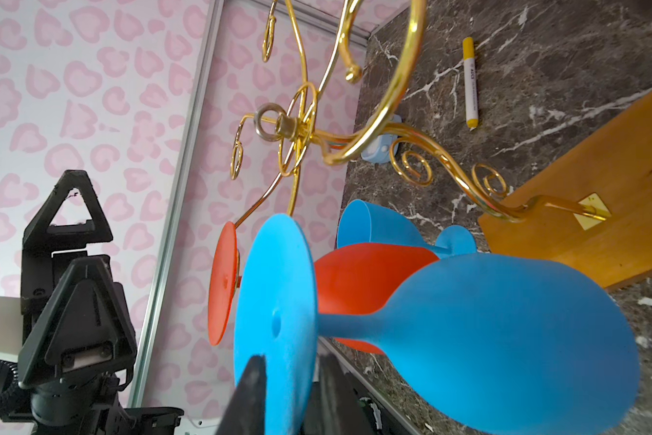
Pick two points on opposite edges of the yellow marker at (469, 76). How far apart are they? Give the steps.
Real span ≈ 14.1 cm
Edge pixels: (468, 37), (472, 128)
Apparent span = √((472 - 468)² + (128 - 37)²) = 91 px
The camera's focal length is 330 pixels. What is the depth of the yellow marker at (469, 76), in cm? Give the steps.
Depth = focal length × real span / apparent span = 330 × 14.1 / 91 = 51.1 cm
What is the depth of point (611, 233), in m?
0.288
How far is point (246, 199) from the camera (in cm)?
81.8
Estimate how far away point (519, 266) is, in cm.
15.3
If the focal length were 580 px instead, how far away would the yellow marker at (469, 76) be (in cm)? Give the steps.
Depth = focal length × real span / apparent span = 580 × 14.1 / 91 = 89.9 cm
